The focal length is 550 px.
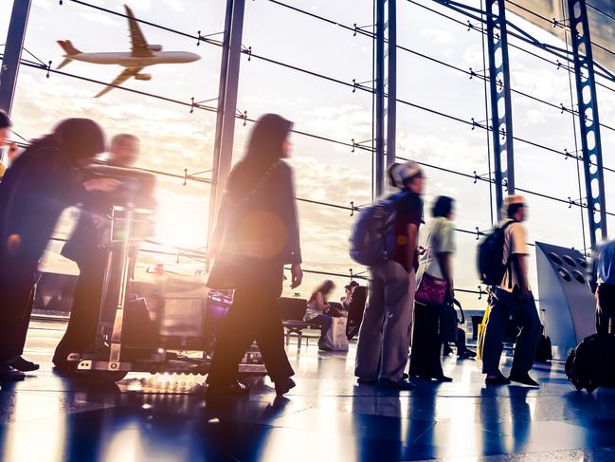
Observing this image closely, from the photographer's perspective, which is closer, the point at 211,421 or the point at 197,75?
the point at 211,421

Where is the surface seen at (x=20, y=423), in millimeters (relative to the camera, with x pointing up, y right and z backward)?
(-527, -786, -1499)

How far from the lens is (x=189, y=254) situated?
118 inches

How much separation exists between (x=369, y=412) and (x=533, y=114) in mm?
10031

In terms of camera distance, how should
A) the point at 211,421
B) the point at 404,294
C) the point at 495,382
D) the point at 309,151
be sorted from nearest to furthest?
1. the point at 211,421
2. the point at 404,294
3. the point at 495,382
4. the point at 309,151

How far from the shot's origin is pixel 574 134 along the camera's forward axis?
1131 centimetres

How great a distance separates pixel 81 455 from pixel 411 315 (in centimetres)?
224

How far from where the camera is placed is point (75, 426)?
1.52 meters

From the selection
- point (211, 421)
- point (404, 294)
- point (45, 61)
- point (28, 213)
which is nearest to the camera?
point (211, 421)

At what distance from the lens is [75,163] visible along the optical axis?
2622 millimetres

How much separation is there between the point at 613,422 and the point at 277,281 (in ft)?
5.08

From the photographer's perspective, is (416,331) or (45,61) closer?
(416,331)

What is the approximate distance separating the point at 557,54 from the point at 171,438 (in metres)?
12.3

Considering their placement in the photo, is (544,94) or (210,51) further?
(544,94)

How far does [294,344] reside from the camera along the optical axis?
824 centimetres

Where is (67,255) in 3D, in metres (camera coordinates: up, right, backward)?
(-0.14, -1.31, -3.00)

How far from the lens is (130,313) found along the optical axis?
8.40ft

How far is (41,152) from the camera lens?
249 cm

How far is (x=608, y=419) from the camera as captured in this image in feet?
7.87

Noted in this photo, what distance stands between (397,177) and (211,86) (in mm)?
4556

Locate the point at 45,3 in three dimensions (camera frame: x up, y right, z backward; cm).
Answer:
(268, -308, -644)

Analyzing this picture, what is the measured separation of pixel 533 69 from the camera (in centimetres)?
1111

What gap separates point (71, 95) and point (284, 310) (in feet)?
12.2
